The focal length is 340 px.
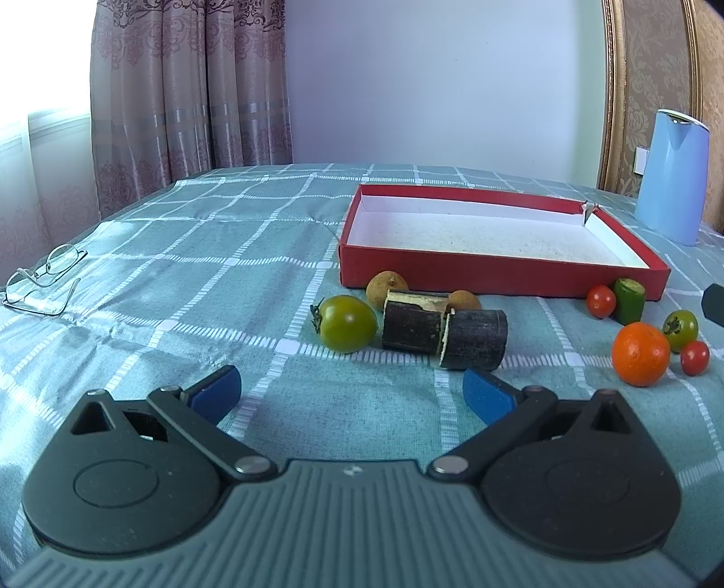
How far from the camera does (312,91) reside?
119.1 cm

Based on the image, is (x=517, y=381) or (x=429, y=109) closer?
(x=517, y=381)

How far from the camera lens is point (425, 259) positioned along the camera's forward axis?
0.751 ft

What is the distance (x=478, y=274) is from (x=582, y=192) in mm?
578

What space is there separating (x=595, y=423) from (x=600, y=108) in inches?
49.20

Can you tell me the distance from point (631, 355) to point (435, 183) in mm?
443

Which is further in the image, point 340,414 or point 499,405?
point 340,414

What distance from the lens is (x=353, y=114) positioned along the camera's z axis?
1.19 m

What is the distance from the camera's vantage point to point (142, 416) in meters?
0.08

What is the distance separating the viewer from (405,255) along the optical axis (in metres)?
0.23

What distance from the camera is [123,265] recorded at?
11.49 inches

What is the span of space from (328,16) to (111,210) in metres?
1.05

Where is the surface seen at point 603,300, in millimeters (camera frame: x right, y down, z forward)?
(191, 10, 206)

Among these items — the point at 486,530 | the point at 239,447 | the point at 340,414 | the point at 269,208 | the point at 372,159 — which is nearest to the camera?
the point at 486,530

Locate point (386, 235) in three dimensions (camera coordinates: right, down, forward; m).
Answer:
(0.033, -0.052, 0.337)

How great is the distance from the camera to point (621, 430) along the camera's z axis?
2.53 inches

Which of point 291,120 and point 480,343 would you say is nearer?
point 480,343

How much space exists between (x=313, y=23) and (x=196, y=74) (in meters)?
0.58

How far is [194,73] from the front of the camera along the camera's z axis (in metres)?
0.77

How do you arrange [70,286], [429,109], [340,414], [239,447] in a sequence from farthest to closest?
[429,109] > [70,286] > [340,414] > [239,447]

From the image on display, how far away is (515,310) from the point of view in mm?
225

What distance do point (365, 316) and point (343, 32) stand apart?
1.30 metres

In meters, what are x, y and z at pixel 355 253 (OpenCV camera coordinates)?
(0.002, -0.024, 0.235)
